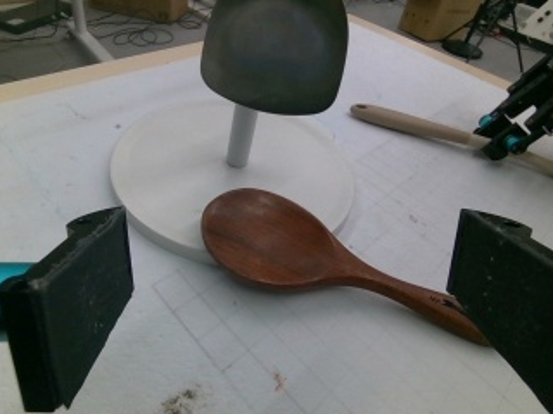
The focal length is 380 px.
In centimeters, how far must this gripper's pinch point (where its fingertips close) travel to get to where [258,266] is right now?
12.9

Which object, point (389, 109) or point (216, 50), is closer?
point (216, 50)

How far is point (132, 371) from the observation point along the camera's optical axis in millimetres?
199

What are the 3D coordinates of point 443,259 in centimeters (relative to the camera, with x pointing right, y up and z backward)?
(13.1, -4.1, -30.3)

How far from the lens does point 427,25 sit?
2.679 metres

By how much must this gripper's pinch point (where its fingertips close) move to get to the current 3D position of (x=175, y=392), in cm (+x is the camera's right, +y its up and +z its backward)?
(-5.6, -9.2, -8.2)

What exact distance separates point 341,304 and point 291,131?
0.615 feet

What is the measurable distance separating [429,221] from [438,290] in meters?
0.073

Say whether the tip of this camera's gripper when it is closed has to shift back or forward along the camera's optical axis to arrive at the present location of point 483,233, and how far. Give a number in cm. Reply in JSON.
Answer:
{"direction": "back", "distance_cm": 2.4}

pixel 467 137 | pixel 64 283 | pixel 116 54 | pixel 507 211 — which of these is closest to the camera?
pixel 64 283

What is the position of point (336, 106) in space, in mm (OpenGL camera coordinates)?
(70, 121, -452)

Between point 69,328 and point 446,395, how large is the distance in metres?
0.228

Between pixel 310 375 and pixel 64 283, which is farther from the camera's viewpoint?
pixel 310 375

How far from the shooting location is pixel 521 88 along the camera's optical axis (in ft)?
1.352

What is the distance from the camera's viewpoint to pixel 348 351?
0.763ft

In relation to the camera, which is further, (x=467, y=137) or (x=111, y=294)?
(x=467, y=137)

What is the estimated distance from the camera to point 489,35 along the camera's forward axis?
3.034 meters

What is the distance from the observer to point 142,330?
0.216 m

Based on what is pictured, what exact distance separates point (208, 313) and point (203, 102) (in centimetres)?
23.4

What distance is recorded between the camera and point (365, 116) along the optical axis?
436 mm

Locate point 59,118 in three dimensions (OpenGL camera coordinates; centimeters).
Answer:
(-20.7, 8.5, -34.4)

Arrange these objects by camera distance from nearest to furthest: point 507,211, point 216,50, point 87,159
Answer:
point 216,50, point 87,159, point 507,211

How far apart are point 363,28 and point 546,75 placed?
362 mm

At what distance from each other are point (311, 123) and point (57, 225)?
0.271m

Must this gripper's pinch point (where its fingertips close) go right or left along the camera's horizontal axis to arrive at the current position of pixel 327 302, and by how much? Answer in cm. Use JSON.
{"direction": "right", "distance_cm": 3.2}

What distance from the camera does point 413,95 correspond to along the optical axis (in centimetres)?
51.3

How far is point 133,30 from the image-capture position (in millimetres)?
2012
